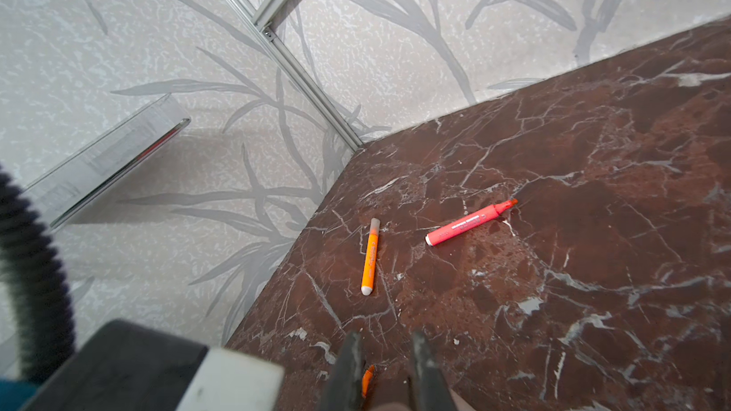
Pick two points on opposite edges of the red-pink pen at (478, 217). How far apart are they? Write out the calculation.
Real size: about 12.3 cm
Opposite edges: (426, 241), (517, 200)
Size in the image = sqrt((517 - 426)^2 + (241 - 200)^2) = 100 px
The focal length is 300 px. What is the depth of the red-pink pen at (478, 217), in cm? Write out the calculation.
Distance from the camera = focal length * real size / size in the image = 300 * 12.3 / 100 = 36.9 cm
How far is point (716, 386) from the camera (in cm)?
17.8
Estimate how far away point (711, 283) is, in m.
0.209
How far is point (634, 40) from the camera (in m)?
0.443
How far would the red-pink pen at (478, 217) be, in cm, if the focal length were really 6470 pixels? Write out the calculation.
Distance from the camera = focal length * real size / size in the image = 6470 * 12.3 / 100 = 795.8 cm
